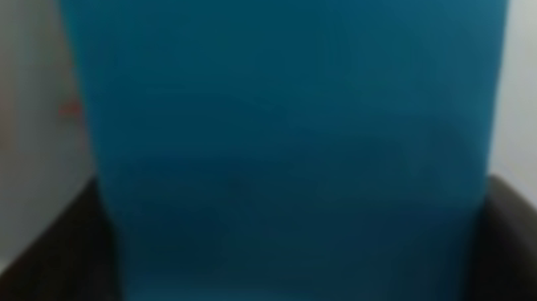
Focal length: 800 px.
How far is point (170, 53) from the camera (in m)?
0.094
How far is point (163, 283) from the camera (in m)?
0.107
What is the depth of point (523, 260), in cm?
9.0
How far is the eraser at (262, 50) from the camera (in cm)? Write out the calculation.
Actual span ≈ 5.0 cm
Endpoints: (73, 50), (501, 50)
Span in pixels = 501 − 73 = 428 px
Distance = focal length × actual span / span in pixels = 800 × 5.0 / 428 = 9.3 cm
